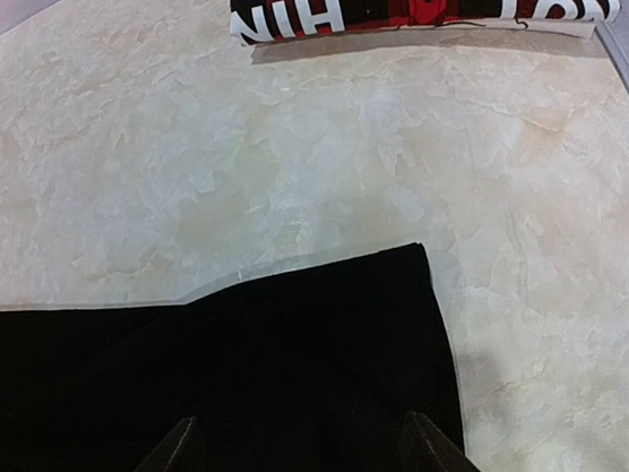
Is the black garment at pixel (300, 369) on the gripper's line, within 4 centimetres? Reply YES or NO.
NO
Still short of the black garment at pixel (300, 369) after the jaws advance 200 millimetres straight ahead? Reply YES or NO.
NO
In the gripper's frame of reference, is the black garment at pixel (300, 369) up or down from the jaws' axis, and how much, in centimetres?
Down by 5.8 centimetres
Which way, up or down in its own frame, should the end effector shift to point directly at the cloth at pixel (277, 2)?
Up
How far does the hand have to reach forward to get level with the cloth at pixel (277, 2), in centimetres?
About 19.3 centimetres
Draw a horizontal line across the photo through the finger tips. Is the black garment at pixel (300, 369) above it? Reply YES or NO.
YES
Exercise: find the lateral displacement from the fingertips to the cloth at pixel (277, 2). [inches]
Left by 0.5 inches
